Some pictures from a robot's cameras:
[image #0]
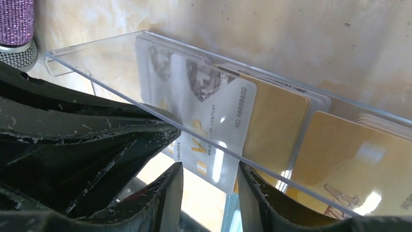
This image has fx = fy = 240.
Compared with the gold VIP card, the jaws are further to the left in the image.
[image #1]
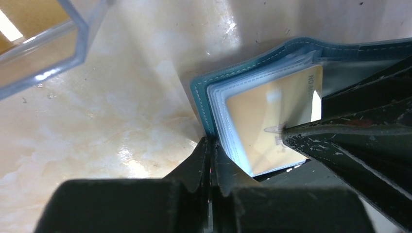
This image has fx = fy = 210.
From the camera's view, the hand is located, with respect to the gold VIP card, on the left.
